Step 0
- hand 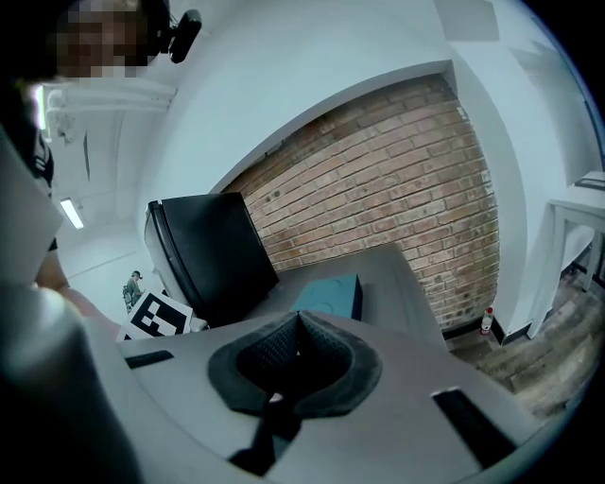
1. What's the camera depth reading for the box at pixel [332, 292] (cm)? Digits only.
31.7
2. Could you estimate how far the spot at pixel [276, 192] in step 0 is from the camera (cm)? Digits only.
77.6
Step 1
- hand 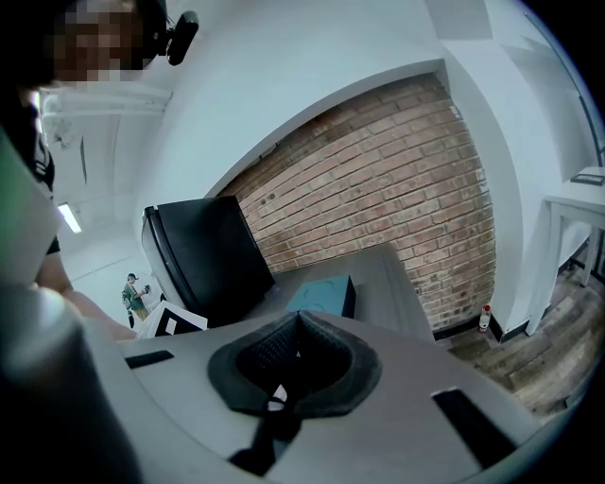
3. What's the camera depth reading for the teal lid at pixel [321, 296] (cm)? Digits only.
32.1
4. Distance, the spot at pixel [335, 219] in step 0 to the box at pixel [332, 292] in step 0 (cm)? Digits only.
43.5
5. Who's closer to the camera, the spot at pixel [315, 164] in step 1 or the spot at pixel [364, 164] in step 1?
spot at pixel [364, 164] in step 1
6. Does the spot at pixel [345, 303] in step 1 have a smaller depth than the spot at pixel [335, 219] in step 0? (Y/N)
Y
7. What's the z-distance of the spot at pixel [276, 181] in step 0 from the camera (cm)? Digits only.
75.8
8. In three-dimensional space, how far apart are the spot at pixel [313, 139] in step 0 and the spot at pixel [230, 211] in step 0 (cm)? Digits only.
51.7
